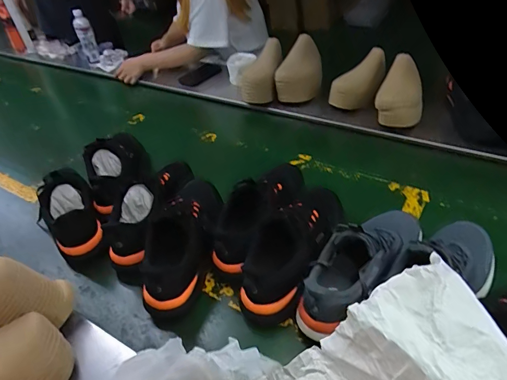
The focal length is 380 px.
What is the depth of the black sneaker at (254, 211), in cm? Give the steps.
Edges: (296, 165), (219, 276)
True size parallel to the image plane ≈ 27.3 cm
Apparent size = √((296 − 219)² + (276 − 165)²) = 135 px
Distance from the camera = focal length × true size ÷ apparent size = 380 × 27.3 ÷ 135 = 76.8 cm
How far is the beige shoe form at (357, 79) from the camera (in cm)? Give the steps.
Edges: (329, 103), (385, 57)
True size parallel to the image plane ≈ 20.9 cm
Apparent size = √((385 − 329)² + (103 − 57)²) = 72 px
Distance from the camera = focal length × true size ÷ apparent size = 380 × 20.9 ÷ 72 = 110.3 cm
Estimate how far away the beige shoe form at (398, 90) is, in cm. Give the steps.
Edges: (400, 52), (400, 128)
True size parallel to the image plane ≈ 19.8 cm
Apparent size = 128 − 52 = 76 px
Distance from the camera = focal length × true size ÷ apparent size = 380 × 19.8 ÷ 76 = 99.0 cm
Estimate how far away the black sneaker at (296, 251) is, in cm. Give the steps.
Edges: (325, 188), (246, 311)
True size parallel to the image plane ≈ 26.5 cm
Apparent size = √((325 − 246)² + (311 − 188)²) = 146 px
Distance from the camera = focal length × true size ÷ apparent size = 380 × 26.5 ÷ 146 = 69.0 cm
